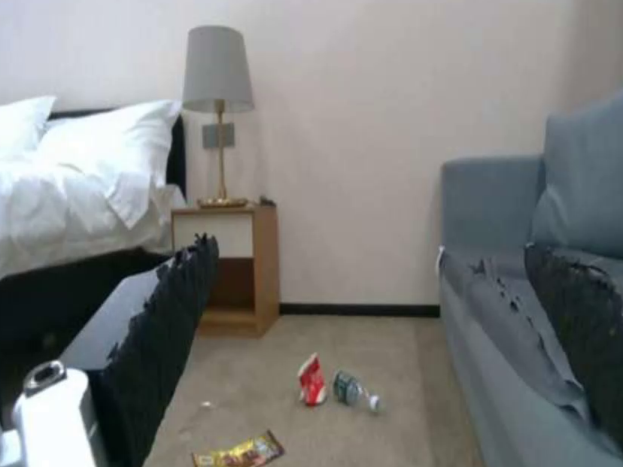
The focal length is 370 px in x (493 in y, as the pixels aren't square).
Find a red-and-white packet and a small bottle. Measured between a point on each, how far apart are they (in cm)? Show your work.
Red-and-white packet: at (314, 393), depth ≈ 113.3 cm
Small bottle: at (349, 391), depth ≈ 110.1 cm
Difference across the image ≈ 10.9 cm
Depth difference = 113.3 - 110.1 = 3.2 cm
Distance = √(difference across the image² + depth difference²) = √(10.9² + 3.2²) = 11.4 cm
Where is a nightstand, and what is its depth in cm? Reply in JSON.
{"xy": [244, 307], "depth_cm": 178.4}
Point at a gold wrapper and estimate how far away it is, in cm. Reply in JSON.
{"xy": [253, 453], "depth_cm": 89.6}
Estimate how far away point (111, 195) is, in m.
1.334
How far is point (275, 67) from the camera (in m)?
1.867
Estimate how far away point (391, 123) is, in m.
1.802
